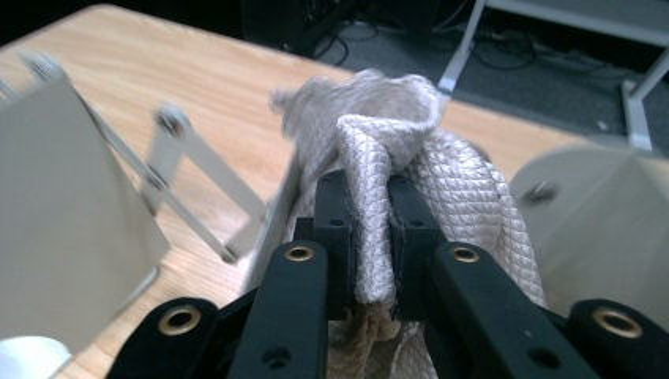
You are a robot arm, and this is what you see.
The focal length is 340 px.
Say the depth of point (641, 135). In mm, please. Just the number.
1269
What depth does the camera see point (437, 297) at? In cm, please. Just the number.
7.0
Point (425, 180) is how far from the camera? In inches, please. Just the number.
4.0
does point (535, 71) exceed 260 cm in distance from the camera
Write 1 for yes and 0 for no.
0
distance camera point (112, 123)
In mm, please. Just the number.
336
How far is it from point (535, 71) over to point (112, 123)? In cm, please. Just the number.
174.7
